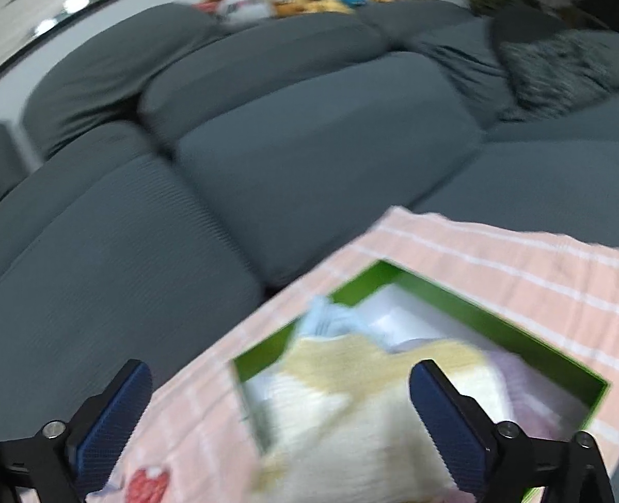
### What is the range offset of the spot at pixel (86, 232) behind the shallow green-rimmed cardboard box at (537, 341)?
approximately 237 mm

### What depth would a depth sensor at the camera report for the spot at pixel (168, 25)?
approximately 592 mm

